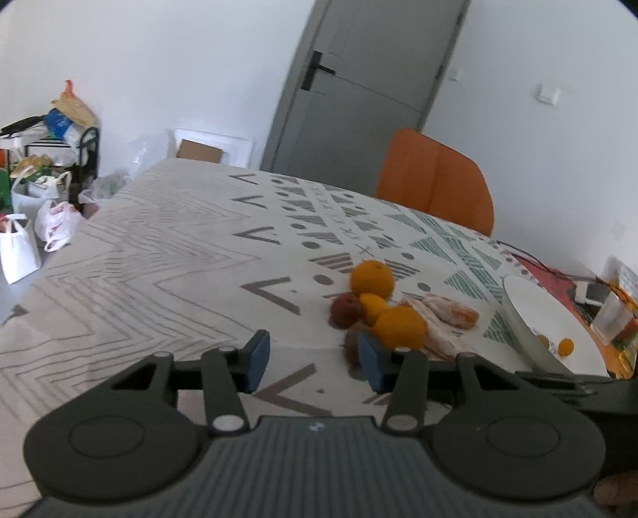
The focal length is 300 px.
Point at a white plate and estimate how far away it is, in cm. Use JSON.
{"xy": [530, 303], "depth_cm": 34.9}
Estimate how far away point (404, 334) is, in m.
0.19
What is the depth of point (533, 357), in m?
0.24
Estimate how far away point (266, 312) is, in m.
0.21
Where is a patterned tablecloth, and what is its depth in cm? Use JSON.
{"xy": [168, 255], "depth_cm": 21.8}
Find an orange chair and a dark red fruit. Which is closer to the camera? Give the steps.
Orange chair: pixel (434, 179), depth ≈ 84.8 cm
Dark red fruit: pixel (344, 311), depth ≈ 21.9 cm
Depths: 21.9 < 84.8
Closer: dark red fruit
